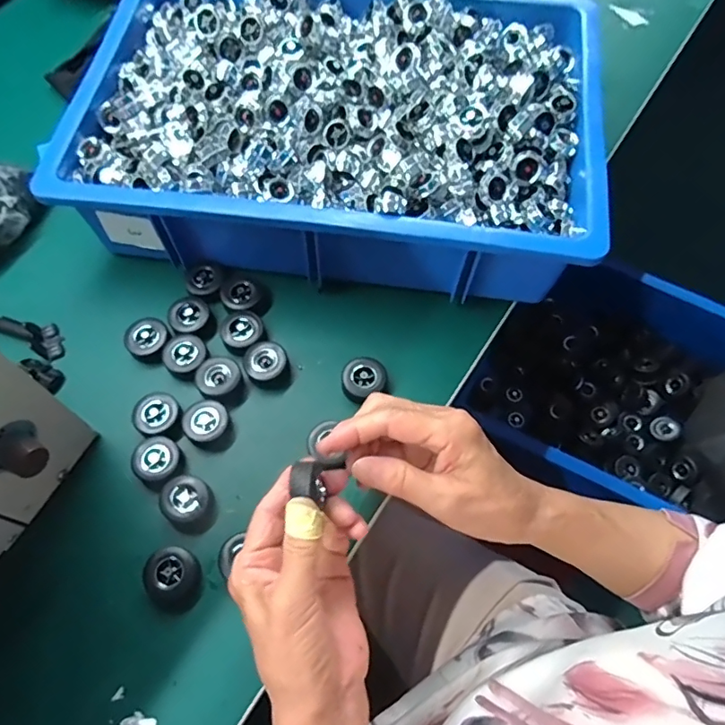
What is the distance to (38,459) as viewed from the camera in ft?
1.09

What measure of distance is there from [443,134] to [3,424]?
14.89 inches

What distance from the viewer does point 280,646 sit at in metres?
0.27

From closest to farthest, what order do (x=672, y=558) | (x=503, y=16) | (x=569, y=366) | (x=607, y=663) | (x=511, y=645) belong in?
(x=607, y=663) < (x=672, y=558) < (x=511, y=645) < (x=503, y=16) < (x=569, y=366)

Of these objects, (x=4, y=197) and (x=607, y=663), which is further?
(x=4, y=197)

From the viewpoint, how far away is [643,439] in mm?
687

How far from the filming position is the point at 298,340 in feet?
1.52

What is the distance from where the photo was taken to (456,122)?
429 millimetres

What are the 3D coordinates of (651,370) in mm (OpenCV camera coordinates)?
(399, 14, 736)

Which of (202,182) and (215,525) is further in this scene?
(202,182)

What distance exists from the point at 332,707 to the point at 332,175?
0.38 metres

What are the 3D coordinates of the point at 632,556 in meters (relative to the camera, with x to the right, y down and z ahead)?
(0.198, 0.144, 0.374)

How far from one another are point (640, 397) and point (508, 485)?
0.49 m

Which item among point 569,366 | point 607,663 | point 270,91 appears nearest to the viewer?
point 607,663

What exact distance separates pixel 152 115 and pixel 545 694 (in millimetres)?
531

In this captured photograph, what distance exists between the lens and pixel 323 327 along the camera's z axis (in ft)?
1.55

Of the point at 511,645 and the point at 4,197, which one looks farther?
the point at 4,197

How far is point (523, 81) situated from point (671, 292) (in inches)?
15.48

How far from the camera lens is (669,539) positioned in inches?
14.90

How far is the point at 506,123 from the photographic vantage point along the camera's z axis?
0.44 m

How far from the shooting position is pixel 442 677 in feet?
1.36

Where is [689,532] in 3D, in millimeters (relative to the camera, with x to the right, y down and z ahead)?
(245, 129, 385)

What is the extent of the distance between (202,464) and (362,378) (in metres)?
0.15
